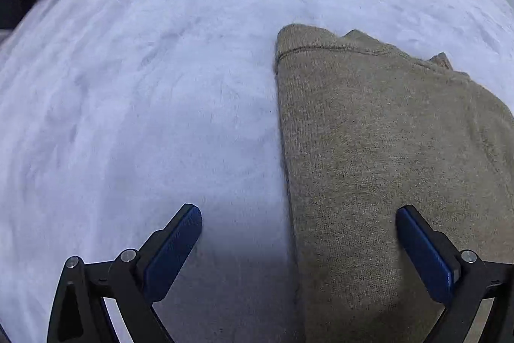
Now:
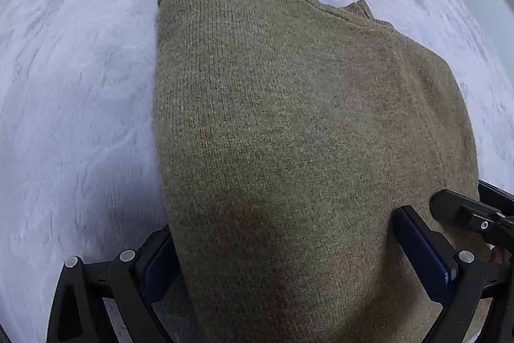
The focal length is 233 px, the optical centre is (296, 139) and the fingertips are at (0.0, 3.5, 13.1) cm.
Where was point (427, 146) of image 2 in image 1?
[496, 181]
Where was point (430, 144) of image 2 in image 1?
[499, 179]
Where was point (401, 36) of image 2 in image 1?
[476, 85]
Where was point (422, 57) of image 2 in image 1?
[493, 105]
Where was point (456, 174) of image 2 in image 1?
out of view
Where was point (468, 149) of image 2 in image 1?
out of view
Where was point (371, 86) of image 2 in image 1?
[454, 130]
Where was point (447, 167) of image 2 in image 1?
out of view
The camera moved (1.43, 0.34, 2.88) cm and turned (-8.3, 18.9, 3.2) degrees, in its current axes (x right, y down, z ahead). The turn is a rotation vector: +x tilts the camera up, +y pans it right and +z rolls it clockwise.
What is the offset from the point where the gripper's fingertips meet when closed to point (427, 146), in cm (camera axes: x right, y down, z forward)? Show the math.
Match in image 1: (496, 181)
Lens distortion: too large to triangulate
Depth ≈ 12.2 cm
Right of the camera ≈ 7.7 cm
Down from the camera ≈ 0.4 cm
From the fingertips = (right, down, depth) - fingertips = (7.7, 0.4, 12.2) - (0.0, 3.5, 13.1) = (7.7, -3.1, -0.9) cm
Between the fingers? no
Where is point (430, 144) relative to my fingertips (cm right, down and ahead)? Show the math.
Match in image 1: (499, 179)
Lens distortion: too large to triangulate
Depth ≈ 12.3 cm
Right of the camera ≈ 8.0 cm
Down from the camera ≈ 0.3 cm
From the fingertips = (right, down, depth) - fingertips = (8.0, 0.3, 12.3) - (0.0, 3.5, 13.1) = (8.0, -3.2, -0.8) cm
Between the fingers? no
